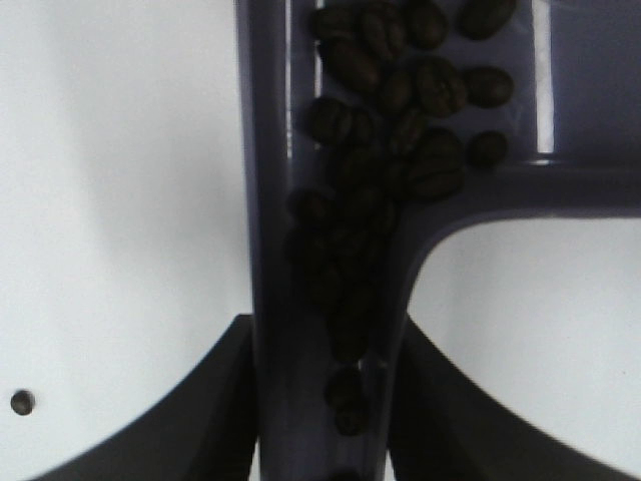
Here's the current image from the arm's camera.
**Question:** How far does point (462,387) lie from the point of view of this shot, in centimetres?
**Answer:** 8.4

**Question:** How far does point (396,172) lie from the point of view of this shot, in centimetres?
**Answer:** 12.3

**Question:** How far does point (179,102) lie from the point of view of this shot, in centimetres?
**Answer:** 14.8

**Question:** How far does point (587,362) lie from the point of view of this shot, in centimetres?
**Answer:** 18.5

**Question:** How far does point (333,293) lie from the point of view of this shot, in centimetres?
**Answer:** 12.7

